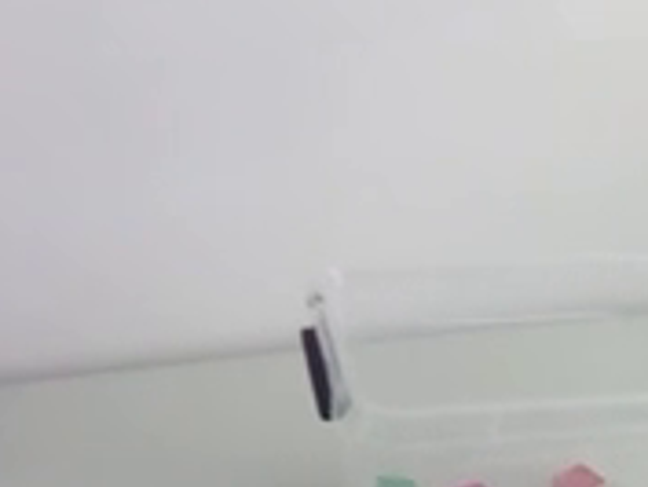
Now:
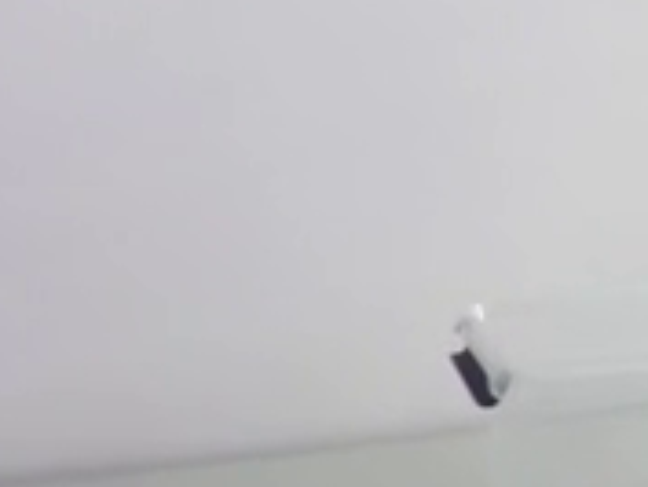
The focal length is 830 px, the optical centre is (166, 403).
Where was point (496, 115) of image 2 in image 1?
[373, 32]
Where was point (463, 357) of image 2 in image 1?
[311, 338]
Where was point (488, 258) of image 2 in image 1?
[355, 176]
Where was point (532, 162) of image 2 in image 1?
[408, 82]
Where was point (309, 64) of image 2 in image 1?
out of view
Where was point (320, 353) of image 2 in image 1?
[176, 269]
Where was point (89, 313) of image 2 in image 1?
out of view
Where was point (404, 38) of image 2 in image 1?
out of view
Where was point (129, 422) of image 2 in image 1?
out of view
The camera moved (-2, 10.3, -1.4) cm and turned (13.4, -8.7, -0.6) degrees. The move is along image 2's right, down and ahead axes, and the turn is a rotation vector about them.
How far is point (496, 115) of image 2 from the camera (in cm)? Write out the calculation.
Same point in image 1: (373, 32)
Lens distortion: too large to triangulate
Depth by eye ~ 69.7 cm
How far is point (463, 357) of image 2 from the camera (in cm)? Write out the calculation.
Same point in image 1: (311, 338)
Lens distortion: too large to triangulate
Depth by eye ~ 46.8 cm
